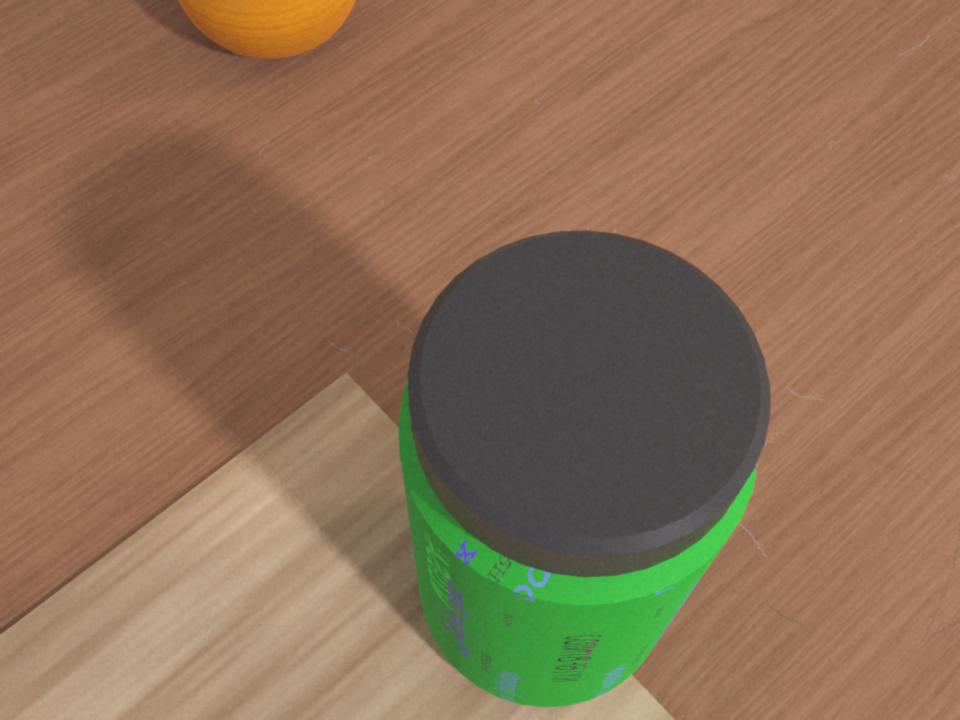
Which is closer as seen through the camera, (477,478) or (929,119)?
(477,478)

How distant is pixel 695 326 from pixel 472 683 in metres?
0.128

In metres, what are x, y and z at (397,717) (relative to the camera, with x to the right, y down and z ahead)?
(-0.020, 0.086, 0.256)

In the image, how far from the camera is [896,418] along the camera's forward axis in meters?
0.297

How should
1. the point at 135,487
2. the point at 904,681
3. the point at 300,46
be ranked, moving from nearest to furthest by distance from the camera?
the point at 904,681, the point at 135,487, the point at 300,46

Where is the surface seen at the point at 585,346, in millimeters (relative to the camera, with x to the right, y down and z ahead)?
(17, -2, 169)

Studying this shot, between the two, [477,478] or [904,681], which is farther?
[904,681]

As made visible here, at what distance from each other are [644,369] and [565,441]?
1.8 centimetres

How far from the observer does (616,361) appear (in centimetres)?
16.8

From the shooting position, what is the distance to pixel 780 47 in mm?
361

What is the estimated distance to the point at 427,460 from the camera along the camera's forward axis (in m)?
0.163

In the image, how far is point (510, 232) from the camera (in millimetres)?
324

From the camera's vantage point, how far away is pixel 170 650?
0.263 meters

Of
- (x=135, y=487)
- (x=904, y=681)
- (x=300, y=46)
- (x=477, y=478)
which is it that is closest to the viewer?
(x=477, y=478)

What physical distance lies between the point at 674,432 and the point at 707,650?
0.405ft

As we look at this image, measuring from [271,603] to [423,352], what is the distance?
0.126 metres

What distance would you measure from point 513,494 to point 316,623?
12.7 centimetres

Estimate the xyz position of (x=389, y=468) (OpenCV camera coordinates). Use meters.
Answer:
(-0.024, 0.029, 0.286)

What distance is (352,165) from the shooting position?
0.335 m

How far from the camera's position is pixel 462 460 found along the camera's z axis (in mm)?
160

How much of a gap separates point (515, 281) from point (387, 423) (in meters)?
0.125

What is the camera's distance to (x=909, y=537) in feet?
0.920
